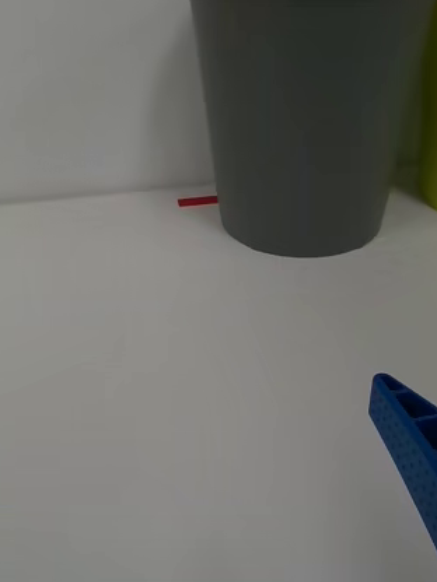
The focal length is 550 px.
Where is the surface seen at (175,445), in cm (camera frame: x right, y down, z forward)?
(-2.6, 9.0, 33.1)

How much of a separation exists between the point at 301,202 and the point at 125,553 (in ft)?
0.975

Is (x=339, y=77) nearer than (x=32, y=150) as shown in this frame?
Yes

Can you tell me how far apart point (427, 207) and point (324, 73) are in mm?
237

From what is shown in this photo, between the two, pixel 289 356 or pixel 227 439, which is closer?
pixel 227 439

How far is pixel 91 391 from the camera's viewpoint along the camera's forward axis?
0.368m

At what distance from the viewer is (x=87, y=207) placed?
1.964 ft

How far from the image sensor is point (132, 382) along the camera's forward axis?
14.73 inches

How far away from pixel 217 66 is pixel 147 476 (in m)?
0.301

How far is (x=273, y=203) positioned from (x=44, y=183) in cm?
28.4

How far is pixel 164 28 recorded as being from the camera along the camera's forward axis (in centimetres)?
52.8

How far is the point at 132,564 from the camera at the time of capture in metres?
0.274

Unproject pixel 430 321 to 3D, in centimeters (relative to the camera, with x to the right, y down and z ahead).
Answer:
(15.5, 2.1, 42.2)

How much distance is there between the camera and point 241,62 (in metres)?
0.399

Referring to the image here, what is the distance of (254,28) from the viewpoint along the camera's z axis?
375 millimetres

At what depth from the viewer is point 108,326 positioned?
1.397 ft

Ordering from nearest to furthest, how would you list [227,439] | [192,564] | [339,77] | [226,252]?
[192,564] → [227,439] → [339,77] → [226,252]

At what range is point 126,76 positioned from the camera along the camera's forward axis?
0.550 metres

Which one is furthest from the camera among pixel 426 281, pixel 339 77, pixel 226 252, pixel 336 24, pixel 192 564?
pixel 226 252

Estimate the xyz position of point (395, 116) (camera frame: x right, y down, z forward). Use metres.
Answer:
(0.141, -0.140, 0.441)

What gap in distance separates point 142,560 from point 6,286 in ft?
0.939

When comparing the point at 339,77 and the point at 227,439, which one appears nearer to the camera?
the point at 227,439

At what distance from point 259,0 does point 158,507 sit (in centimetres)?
32.2
